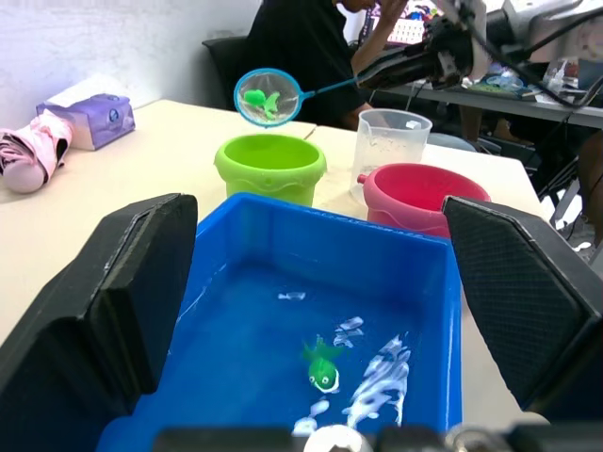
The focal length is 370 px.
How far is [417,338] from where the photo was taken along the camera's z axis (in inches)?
10.58

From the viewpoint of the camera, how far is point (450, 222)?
97 mm

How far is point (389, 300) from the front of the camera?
0.985ft

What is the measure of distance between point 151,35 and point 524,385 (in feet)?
2.977

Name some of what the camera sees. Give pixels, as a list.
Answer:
- clear cup (392, 142)

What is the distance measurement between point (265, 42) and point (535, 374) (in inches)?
39.80

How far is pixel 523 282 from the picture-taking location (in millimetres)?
67

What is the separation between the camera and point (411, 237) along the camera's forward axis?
27.7cm

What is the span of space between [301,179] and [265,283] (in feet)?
0.334

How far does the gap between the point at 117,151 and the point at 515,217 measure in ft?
2.049

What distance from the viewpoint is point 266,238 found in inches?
12.75

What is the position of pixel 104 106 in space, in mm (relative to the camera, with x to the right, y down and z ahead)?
(-317, -190, 587)

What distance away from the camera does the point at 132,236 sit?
67 millimetres

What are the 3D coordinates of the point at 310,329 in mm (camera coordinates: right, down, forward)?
(7, 78, 276)

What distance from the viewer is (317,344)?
0.860ft

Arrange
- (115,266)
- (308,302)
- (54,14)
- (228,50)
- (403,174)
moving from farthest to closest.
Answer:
(228,50) → (54,14) → (403,174) → (308,302) → (115,266)

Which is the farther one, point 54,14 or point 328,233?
point 54,14

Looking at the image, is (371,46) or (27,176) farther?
(371,46)
